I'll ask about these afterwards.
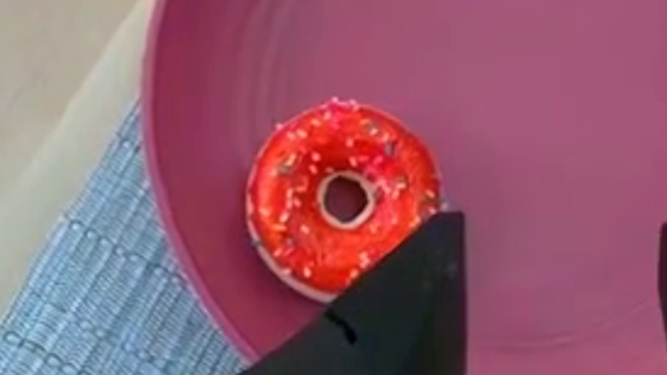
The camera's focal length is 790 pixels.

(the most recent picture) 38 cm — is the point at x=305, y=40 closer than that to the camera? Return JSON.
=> {"value": true}
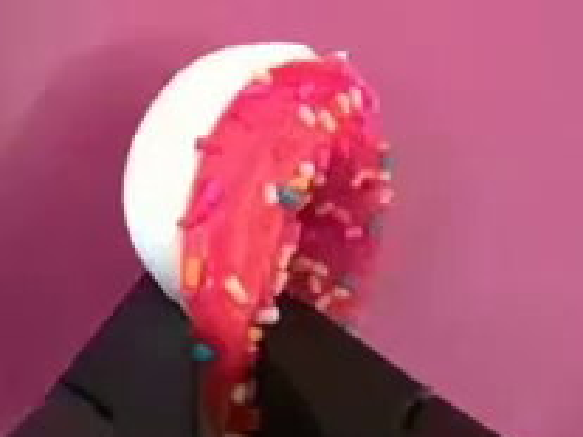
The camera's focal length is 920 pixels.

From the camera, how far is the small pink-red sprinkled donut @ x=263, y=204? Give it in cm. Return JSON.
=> {"value_cm": 9.8}
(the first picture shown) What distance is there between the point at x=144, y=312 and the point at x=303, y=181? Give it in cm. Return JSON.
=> {"value_cm": 6.2}
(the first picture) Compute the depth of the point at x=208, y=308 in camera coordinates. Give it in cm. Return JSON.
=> {"value_cm": 21.0}
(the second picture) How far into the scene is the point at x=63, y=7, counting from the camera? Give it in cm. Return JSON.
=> {"value_cm": 11.4}
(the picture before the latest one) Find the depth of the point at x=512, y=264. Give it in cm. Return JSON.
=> {"value_cm": 23.0}
